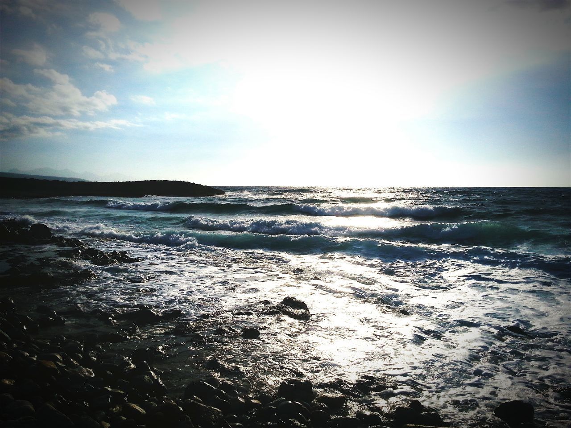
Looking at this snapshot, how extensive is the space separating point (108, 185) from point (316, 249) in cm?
5563

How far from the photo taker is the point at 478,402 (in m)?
3.16

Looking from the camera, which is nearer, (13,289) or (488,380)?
(488,380)

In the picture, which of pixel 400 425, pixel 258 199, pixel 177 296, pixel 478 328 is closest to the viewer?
pixel 400 425

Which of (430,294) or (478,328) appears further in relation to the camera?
(430,294)

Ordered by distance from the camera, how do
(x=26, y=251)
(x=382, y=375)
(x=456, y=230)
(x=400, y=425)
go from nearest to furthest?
(x=400, y=425) < (x=382, y=375) < (x=26, y=251) < (x=456, y=230)

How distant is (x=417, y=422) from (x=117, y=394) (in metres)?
3.17

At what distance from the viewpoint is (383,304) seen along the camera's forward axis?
592 cm

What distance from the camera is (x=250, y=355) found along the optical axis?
394cm

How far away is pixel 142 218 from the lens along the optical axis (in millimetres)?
20297

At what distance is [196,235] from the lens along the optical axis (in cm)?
1383

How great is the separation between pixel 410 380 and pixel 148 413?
121 inches

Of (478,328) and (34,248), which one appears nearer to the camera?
(478,328)

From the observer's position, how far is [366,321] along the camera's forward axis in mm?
5102

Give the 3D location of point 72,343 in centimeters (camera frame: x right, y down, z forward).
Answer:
(-302, 184, 388)

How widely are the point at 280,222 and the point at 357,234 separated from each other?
191 inches

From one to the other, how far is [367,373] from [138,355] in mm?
3074

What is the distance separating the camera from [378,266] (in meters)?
9.03

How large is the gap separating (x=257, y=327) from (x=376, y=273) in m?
4.77

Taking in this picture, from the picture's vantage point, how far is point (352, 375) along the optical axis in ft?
11.6

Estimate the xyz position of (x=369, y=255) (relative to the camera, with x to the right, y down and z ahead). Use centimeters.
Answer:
(320, 159, 1041)

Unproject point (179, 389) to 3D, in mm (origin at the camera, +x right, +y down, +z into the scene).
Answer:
(-1235, 2047, 3191)

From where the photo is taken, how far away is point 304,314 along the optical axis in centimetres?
525
